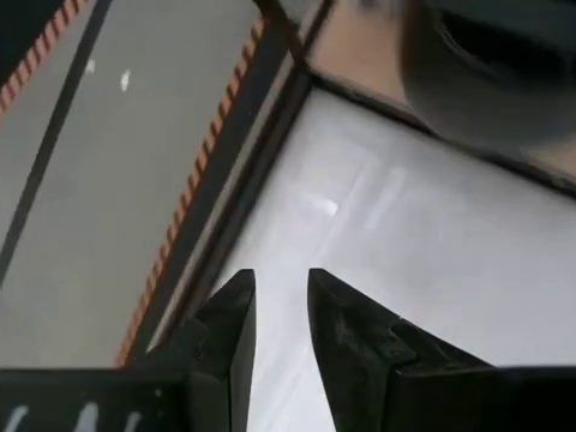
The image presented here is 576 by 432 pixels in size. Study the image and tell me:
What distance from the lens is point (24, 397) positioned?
33mm

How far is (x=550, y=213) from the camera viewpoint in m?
0.260

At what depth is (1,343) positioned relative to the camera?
59.47 inches

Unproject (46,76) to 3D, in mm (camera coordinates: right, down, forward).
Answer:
(-951, -551, 1445)

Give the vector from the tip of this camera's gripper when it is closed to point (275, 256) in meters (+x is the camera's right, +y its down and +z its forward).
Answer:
(-0.011, 0.012, 0.198)

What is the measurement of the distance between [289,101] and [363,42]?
69 millimetres

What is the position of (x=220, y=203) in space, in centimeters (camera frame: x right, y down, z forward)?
(-5.4, -1.0, 30.4)

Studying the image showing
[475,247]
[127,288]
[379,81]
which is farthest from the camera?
[127,288]

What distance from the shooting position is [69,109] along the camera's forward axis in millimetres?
1411

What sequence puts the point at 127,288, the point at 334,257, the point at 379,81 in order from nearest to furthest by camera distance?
the point at 379,81, the point at 334,257, the point at 127,288

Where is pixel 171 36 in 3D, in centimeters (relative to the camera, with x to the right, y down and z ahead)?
(-39.8, -60.9, 128.8)

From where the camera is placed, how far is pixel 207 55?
1250 mm

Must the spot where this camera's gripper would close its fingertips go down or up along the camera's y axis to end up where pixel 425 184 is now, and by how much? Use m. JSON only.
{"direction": "up", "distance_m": 0.042}

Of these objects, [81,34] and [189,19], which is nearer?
[189,19]

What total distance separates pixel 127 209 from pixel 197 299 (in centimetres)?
113.6

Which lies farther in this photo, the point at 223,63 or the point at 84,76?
the point at 84,76

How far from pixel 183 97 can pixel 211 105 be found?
11.2 cm

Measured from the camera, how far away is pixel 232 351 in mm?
61

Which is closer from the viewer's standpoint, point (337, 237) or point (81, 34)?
point (337, 237)

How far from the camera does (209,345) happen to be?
0.206 ft

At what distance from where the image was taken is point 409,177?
28.1 cm

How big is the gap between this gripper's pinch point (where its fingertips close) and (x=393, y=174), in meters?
0.196

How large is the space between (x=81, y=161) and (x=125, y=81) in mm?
344

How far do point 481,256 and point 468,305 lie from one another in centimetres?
3.4

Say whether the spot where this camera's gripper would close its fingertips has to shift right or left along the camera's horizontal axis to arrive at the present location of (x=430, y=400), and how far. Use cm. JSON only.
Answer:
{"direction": "right", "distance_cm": 1.8}

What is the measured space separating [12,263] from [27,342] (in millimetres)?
328

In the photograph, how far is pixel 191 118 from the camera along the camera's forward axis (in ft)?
4.149
